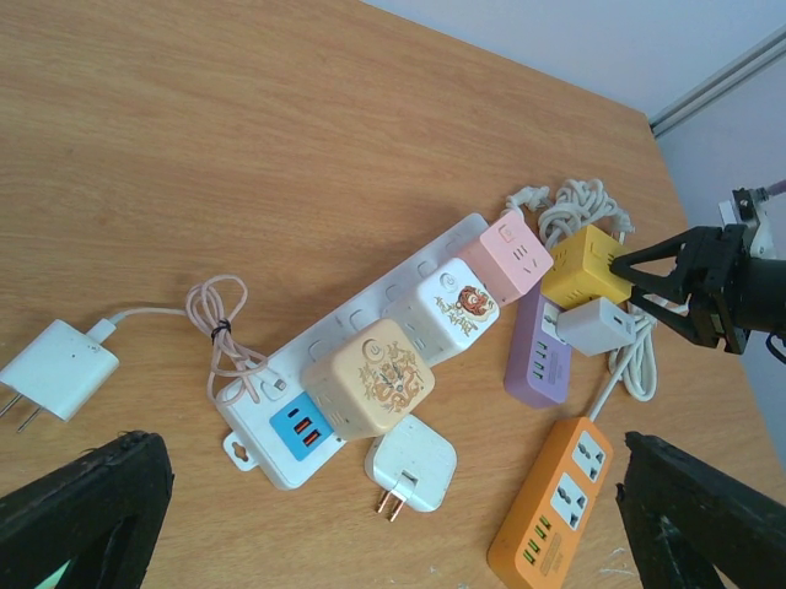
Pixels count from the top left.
Tracing a straight line with your finger from the white charger toward the white plug, do you move left or right? Answer: right
If the white charger tows the white plug behind it, which way is the pair heading in the image, left or right? Answer: left
